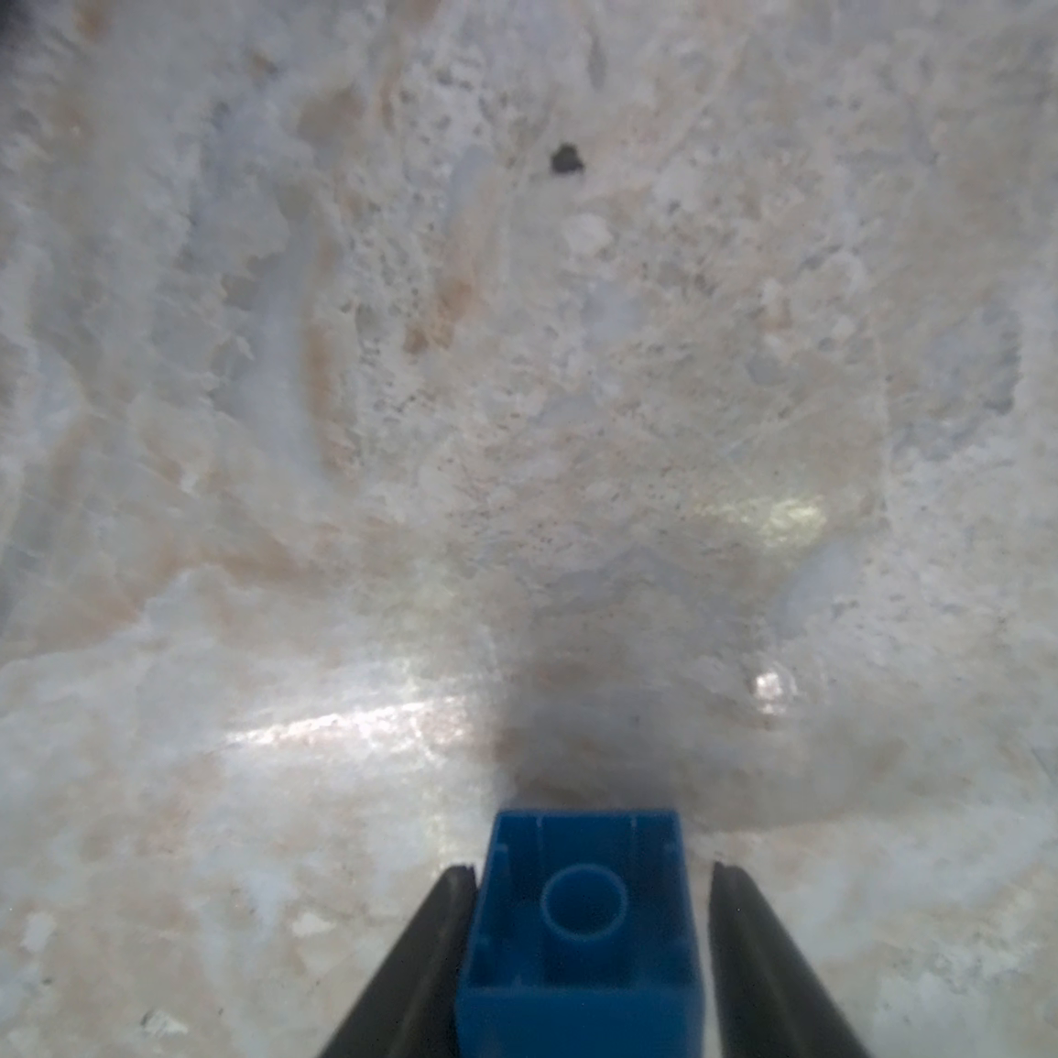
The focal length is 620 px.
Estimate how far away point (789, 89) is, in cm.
7.5
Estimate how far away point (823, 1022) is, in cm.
6.3
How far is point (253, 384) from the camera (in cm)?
8.7
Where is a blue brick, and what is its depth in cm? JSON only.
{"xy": [581, 1009], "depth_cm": 7.2}
